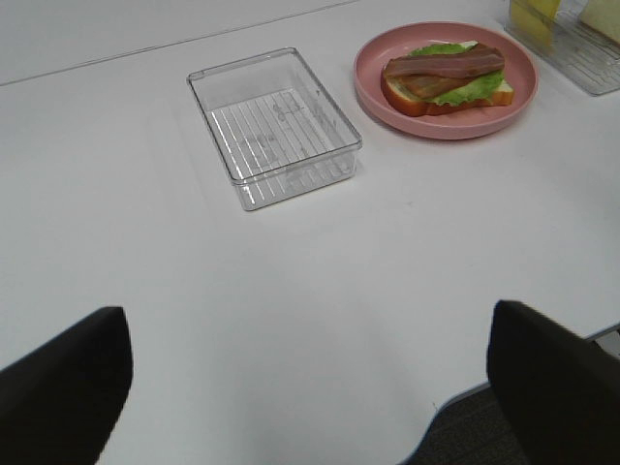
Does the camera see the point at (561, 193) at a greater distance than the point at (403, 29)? Nope.
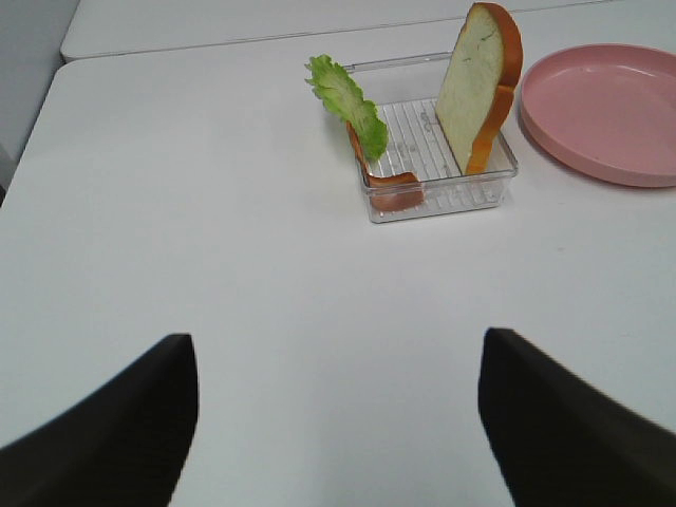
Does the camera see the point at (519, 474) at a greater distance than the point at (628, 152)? Nope.
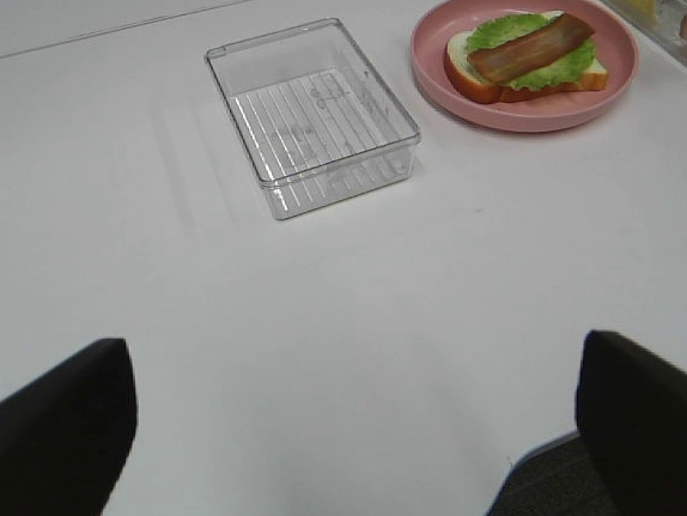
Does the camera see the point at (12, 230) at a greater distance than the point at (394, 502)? Yep.
